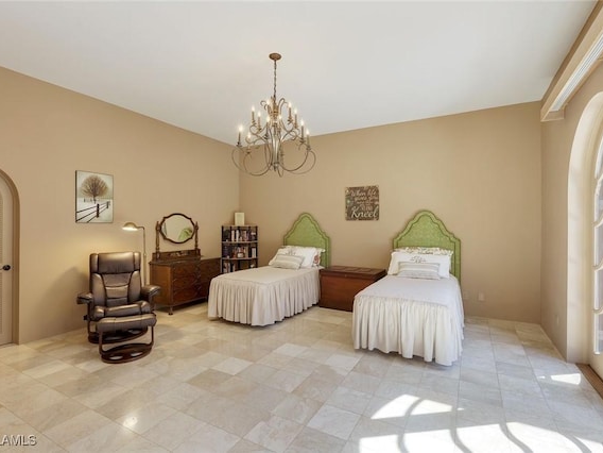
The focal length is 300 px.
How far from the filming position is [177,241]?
5.36 m

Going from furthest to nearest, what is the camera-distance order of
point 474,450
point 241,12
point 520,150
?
point 520,150 → point 241,12 → point 474,450

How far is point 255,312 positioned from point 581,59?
400 cm

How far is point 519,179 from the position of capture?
4165 mm

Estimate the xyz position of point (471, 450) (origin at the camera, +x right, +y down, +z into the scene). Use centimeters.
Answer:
(106, 140, 186)

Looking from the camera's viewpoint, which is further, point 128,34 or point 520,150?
point 520,150

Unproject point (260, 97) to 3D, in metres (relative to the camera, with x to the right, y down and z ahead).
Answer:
(-0.55, -1.75, 4.05)

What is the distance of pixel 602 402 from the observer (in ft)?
7.60

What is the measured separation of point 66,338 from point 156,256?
162 cm

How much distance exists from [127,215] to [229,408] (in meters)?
3.51

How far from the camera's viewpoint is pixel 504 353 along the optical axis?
323cm

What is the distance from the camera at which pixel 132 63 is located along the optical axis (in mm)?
3230

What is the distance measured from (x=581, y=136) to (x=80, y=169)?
583 cm

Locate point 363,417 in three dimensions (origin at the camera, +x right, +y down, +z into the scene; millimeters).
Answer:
(456, 1400, 2191)

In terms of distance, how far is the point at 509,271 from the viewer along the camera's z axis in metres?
4.25

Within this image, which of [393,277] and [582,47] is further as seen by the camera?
[393,277]

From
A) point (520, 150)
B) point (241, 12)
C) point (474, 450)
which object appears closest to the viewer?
point (474, 450)

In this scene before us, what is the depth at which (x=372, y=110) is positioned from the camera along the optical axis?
4.47m

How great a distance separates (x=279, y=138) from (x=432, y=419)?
2.80 metres

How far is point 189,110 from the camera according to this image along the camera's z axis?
455 centimetres

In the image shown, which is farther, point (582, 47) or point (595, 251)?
point (595, 251)

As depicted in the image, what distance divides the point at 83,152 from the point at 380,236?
4.64 metres

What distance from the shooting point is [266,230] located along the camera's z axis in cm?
639
